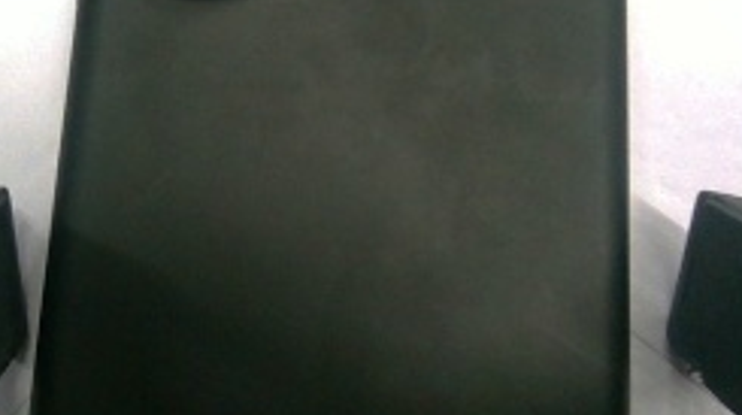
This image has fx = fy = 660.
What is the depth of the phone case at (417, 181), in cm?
9.0
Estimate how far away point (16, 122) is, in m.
0.099
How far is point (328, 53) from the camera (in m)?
0.089
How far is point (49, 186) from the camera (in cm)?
9.1
